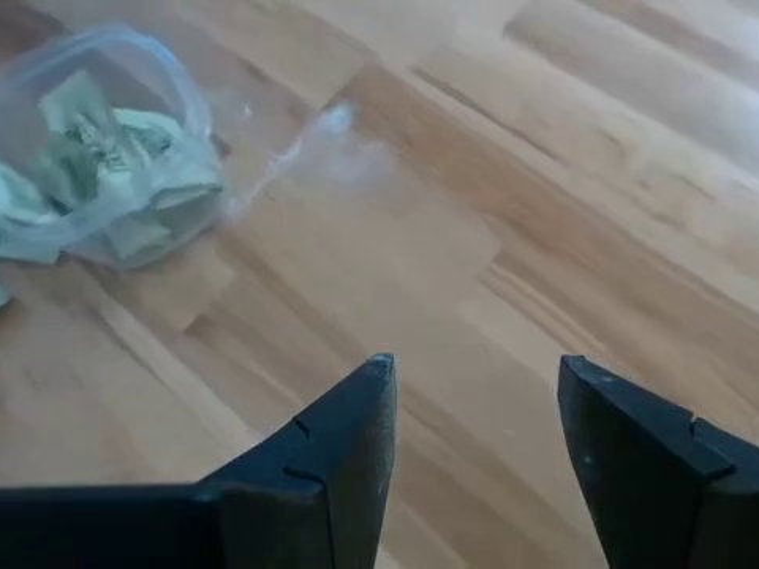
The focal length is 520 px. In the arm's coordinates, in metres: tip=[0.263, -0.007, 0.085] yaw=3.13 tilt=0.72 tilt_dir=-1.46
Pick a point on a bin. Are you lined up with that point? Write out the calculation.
Bin: pixel (87, 150)
Where the gripper would land if lowered vertically: (487, 419)
Error right in the image ≈ -0.162 m
Error up in the image ≈ 0.105 m
Image right, in the arm's axes = (cos(yaw), sin(yaw)) = (cos(3.13), sin(3.13)) = (-1.000, 0.012)
Image up, in the arm's axes = (-sin(yaw), cos(yaw)) = (-0.012, -1.000)
Move = error right × image right + error up × image up = -0.162 × (-1.000, 0.012) + 0.105 × (-0.012, -1.000) = (0.161, -0.107) m
Target = tip + move = (0.263, -0.007) + (0.161, -0.107) = (0.424, -0.114) m
Length of the move = √(0.161² + (-0.107)²) = 0.193 m
Lined up (within 0.02 m)? 0.193 ≥ 0.02, so no
